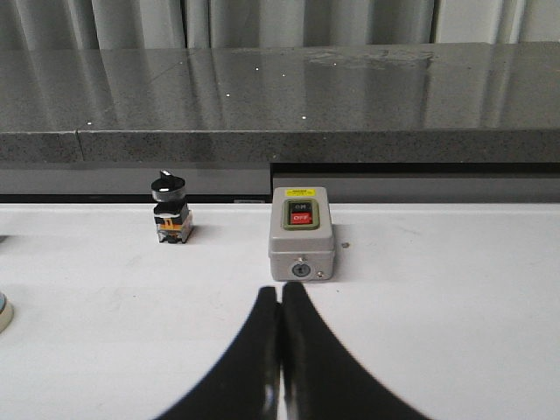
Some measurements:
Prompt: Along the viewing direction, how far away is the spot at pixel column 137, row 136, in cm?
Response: Roughly 49.5 cm.

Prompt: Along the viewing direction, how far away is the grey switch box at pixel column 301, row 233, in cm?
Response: Roughly 38.0 cm.

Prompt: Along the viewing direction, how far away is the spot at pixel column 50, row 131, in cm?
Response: Roughly 50.3 cm.

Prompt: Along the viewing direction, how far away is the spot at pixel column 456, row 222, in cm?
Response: Roughly 48.2 cm.

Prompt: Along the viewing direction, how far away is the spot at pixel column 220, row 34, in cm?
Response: Roughly 102.0 cm.

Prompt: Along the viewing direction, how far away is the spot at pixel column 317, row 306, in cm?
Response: Roughly 36.8 cm.

